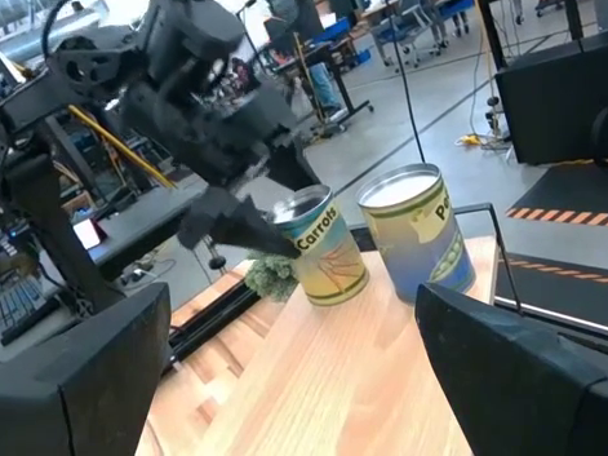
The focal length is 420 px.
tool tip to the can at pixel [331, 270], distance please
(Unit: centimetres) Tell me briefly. The distance from the fingertips to the can at pixel [331, 270] is 29 cm.
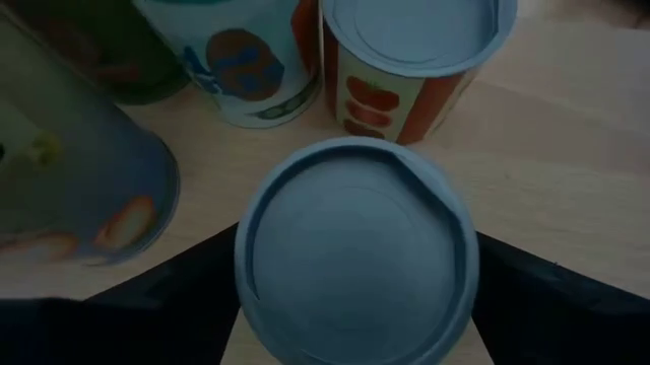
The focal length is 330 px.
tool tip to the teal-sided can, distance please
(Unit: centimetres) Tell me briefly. The distance from the fingertips to the teal-sided can is 9 cm.
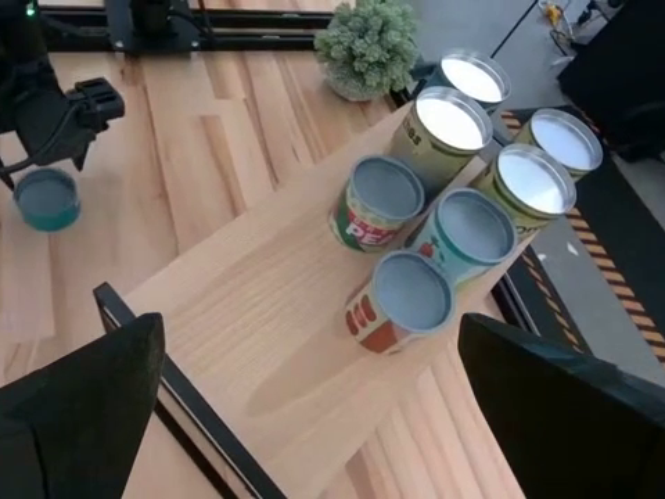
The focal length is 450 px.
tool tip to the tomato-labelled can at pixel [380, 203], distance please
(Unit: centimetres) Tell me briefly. The distance from the fingertips to the tomato-labelled can at pixel [380, 203] is 27 cm.
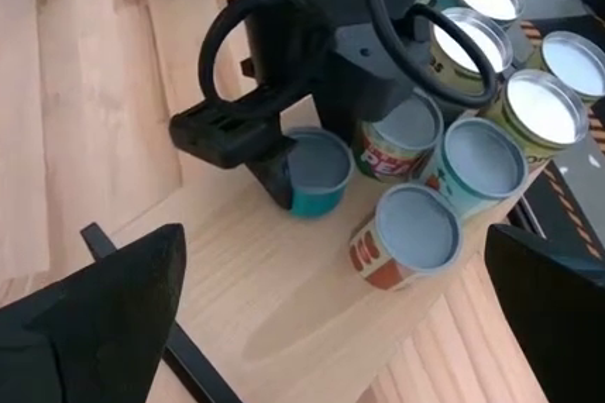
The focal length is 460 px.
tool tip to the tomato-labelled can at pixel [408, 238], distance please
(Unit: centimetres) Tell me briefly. The distance from the fingertips to the tomato-labelled can at pixel [408, 238] is 21 cm.
